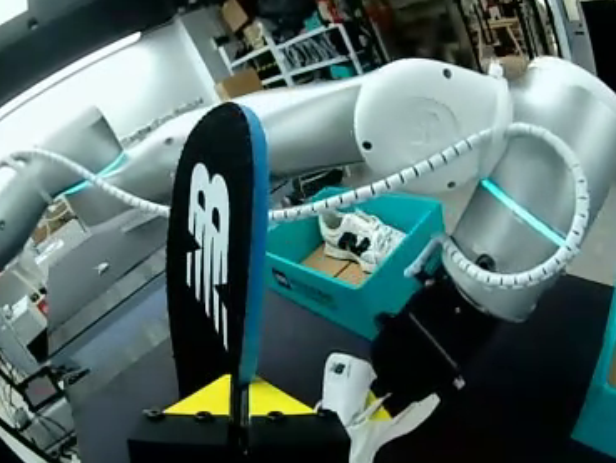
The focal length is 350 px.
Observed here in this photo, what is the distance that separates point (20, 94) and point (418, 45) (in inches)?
221.15

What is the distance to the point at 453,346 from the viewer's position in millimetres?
256

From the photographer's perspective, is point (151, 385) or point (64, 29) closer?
point (151, 385)

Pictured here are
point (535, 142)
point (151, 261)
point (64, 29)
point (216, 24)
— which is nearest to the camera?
point (535, 142)

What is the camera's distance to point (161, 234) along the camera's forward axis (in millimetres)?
1619

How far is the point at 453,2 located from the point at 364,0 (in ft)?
8.188

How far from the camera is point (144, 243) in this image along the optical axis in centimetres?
162.8

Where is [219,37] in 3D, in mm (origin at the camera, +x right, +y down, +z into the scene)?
(-1200, -2936, 4583)

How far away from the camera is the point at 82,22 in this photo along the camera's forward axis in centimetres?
335.1

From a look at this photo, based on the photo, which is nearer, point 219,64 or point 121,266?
point 121,266

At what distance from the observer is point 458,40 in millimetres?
4424

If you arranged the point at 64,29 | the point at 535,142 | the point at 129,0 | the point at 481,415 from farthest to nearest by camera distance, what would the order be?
the point at 129,0
the point at 64,29
the point at 481,415
the point at 535,142

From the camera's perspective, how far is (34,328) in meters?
1.935

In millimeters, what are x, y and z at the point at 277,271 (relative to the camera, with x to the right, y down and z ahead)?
(-68, 92, 798)

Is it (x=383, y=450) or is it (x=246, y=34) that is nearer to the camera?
(x=383, y=450)

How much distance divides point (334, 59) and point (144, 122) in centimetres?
261.0

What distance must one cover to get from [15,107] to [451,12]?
6.189 meters

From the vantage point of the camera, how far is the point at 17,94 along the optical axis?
304.3cm

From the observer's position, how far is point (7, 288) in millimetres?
2930

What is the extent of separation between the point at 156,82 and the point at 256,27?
1561 mm

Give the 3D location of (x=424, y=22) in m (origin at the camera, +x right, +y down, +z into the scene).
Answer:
(1.914, -3.129, 4.460)

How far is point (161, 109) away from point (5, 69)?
230.5cm

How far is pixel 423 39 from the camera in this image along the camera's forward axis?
4.604 m
